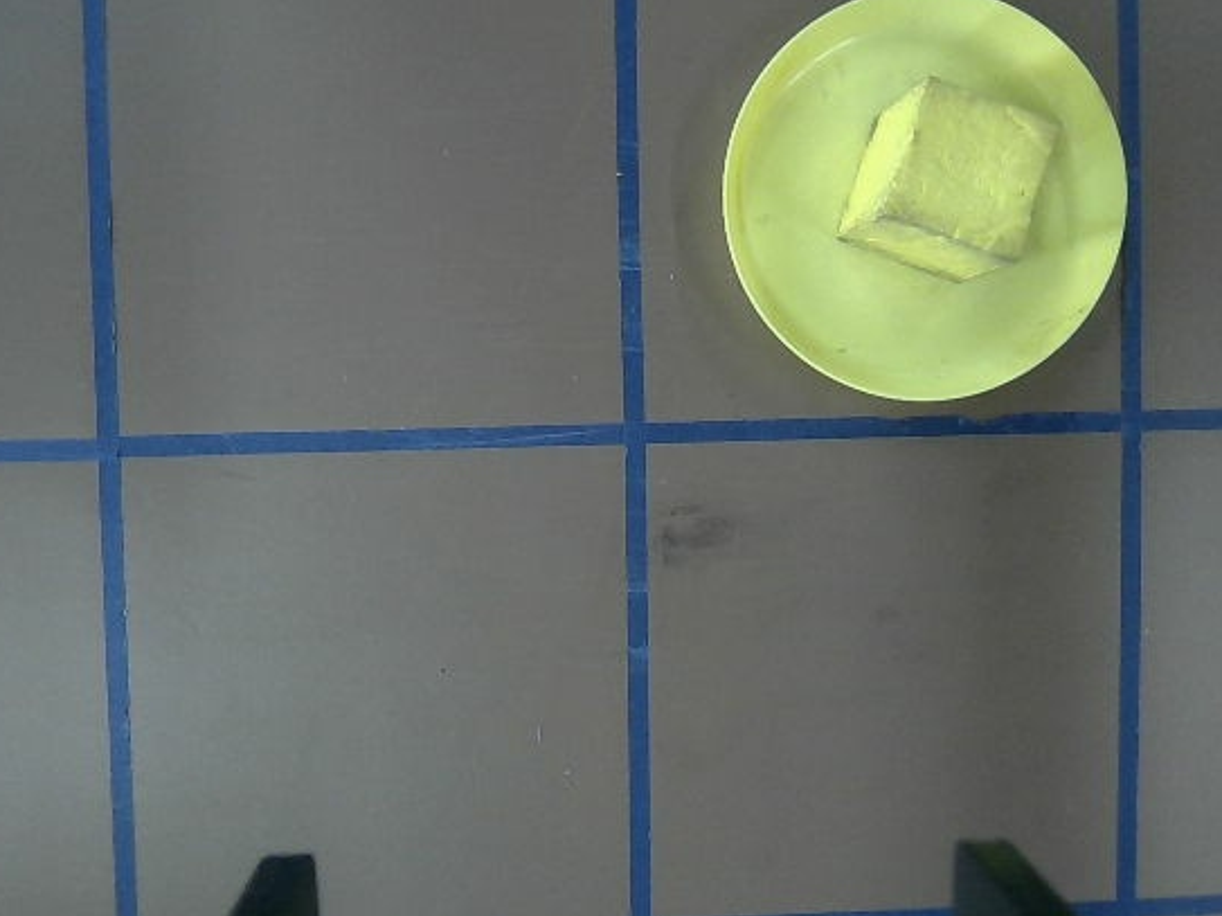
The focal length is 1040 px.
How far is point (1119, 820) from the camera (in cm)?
50.5
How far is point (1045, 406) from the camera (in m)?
0.492
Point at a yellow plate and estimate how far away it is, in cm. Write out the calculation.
Position in the image: (887, 327)
Edge pixels: (781, 338), (1069, 50)
Apparent span = sqrt((1069 - 781)^2 + (338 - 50)^2) = 407 px
Physical span ≈ 18.2 cm
Distance from the camera = focal length * physical span / apparent span = 1040 * 18.2 / 407 = 46.5 cm
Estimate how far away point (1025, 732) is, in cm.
50.1
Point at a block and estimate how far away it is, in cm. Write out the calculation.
Position in the image: (953, 167)
Edge pixels: (920, 269), (981, 97)
Apparent span = sqrt((981 - 920)^2 + (269 - 97)^2) = 182 px
Physical span ≈ 7.7 cm
Distance from the camera = focal length * physical span / apparent span = 1040 * 7.7 / 182 = 44.0 cm
